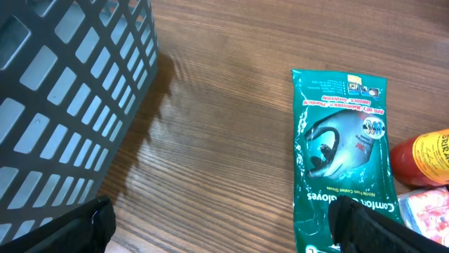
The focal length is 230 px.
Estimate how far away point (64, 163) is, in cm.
19.0
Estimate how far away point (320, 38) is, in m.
0.379
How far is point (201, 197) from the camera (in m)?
0.294
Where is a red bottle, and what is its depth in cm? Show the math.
Pixel: (419, 155)
Edge pixels: (419, 135), (419, 185)
Size in the image = 185 - 135 = 50 px
True size ≈ 6.2 cm
Distance = focal length × true size / size in the image = 230 × 6.2 / 50 = 28.5 cm
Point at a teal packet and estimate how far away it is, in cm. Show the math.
Pixel: (340, 141)
Edge pixels: (295, 161), (389, 160)
Size in the image = √((389 - 295)² + (161 - 160)²) = 94 px
True size ≈ 12.3 cm
Distance = focal length × true size / size in the image = 230 × 12.3 / 94 = 30.1 cm
